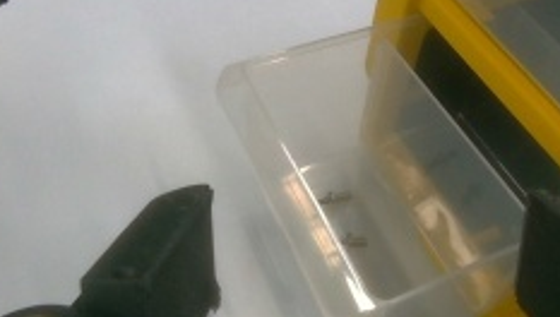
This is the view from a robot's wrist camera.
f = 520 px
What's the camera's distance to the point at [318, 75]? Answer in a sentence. The image puts the point at [318, 75] at a depth of 23.9 cm.
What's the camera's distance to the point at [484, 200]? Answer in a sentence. The image puts the point at [484, 200] at a depth of 19.8 cm.
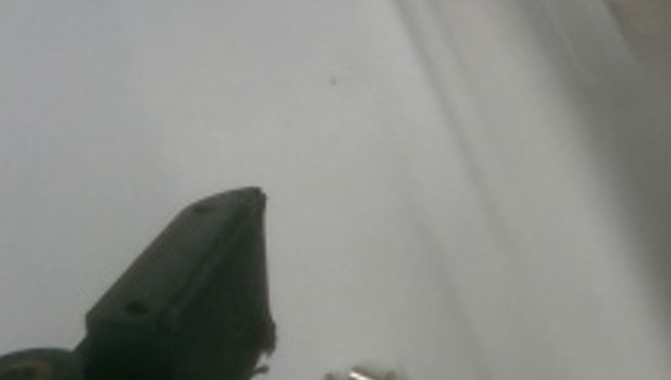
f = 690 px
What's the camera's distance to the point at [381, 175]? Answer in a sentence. The image puts the point at [381, 175] at a depth of 18.9 cm.
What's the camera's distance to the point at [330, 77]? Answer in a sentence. The image puts the point at [330, 77] at a depth of 19.9 cm.
